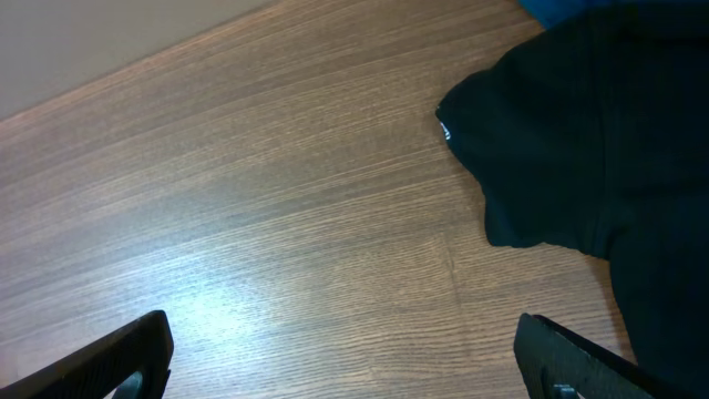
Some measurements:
Tell me the end-effector-frame translation to the fabric near column 574, row 123. No need to be exact.
Right 16cm, up 1cm, forward 19cm
